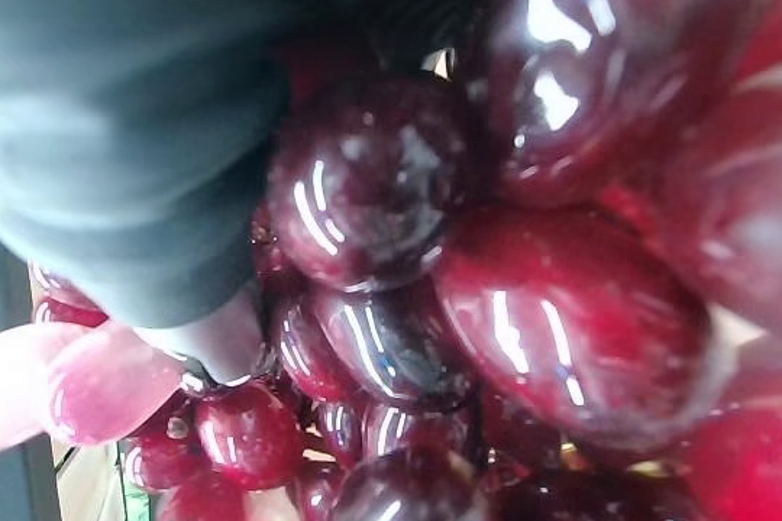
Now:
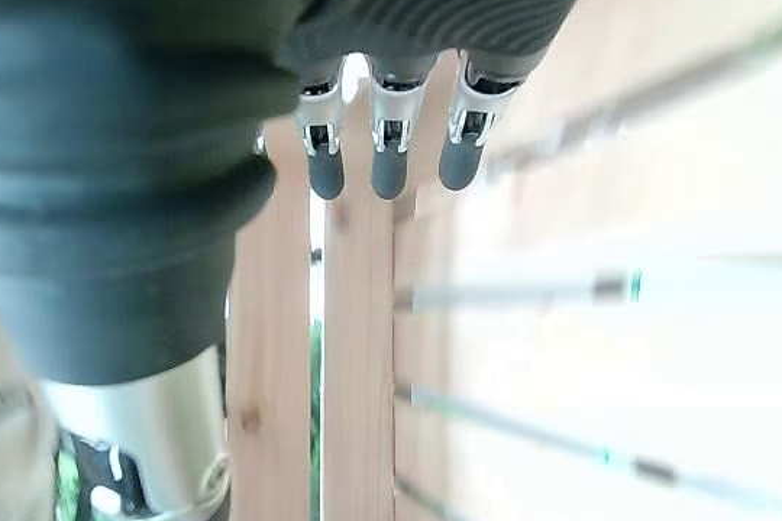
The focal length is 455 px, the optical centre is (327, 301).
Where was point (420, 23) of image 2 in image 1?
moved
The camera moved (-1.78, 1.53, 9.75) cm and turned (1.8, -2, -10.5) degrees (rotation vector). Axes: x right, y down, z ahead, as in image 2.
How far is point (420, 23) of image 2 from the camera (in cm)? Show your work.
In image 1: it moved, so can't triangulate
Depth: about 7.4 cm
